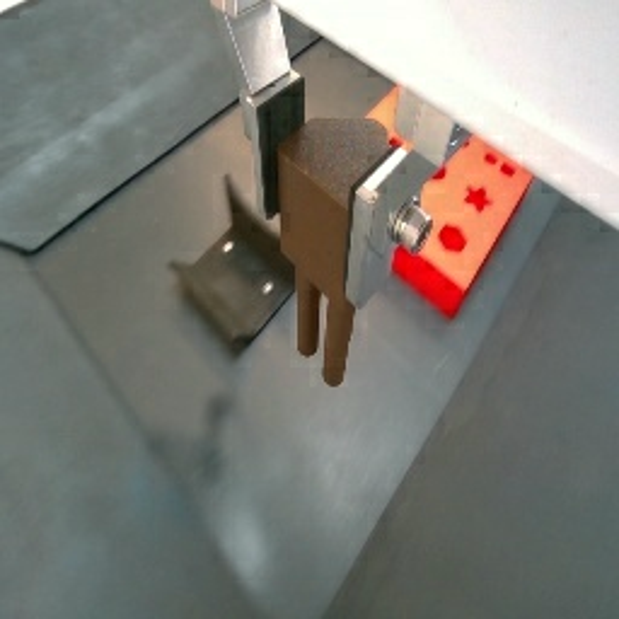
Operator: Report the depth value at point column 184, row 356. I need it in m.
Robot: The depth is 0.450 m.
Operator: depth from camera for point column 598, row 516
I need it in m.
Robot: 0.255 m or so.
Operator: how much deeper in the frame is point column 226, row 160 than point column 267, row 97
I need it in m.
Robot: Close to 0.474 m.
